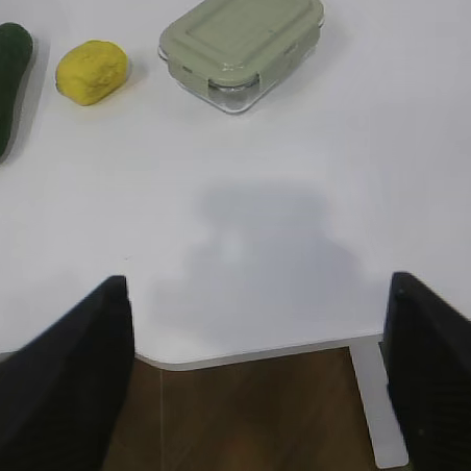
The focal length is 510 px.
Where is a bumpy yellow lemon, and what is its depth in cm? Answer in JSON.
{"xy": [91, 70], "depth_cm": 45.0}
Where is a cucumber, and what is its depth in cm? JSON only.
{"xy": [5, 51], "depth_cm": 47.0}
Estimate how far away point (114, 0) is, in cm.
57.3
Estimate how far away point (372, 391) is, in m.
1.08
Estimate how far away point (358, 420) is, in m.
1.08
